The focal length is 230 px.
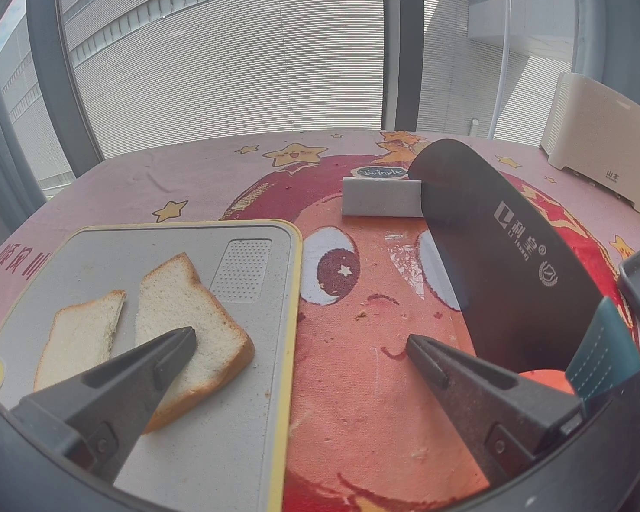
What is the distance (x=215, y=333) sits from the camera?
90 mm

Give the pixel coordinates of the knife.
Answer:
(512, 258)

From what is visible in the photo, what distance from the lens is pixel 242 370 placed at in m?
0.09

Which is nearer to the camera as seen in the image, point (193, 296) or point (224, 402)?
point (224, 402)

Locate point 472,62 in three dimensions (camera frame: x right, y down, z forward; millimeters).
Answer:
(512, -599, 483)

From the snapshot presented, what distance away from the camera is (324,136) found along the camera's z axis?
0.32 meters

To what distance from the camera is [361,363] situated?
3.83 inches

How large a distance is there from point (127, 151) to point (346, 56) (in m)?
1.07

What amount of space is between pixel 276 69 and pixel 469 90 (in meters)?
0.66

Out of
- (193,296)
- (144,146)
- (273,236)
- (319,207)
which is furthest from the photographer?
(144,146)

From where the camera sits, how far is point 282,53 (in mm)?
535

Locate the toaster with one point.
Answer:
[601,141]

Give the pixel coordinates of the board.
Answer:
(226, 449)

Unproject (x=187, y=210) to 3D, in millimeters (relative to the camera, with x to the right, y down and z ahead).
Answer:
(-125, -41, 188)

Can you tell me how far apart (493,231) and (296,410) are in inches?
4.43

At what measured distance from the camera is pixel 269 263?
5.36 inches

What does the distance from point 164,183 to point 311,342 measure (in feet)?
0.87

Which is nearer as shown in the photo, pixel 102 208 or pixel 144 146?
pixel 102 208

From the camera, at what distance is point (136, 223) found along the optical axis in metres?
0.17

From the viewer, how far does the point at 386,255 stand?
14.3 centimetres
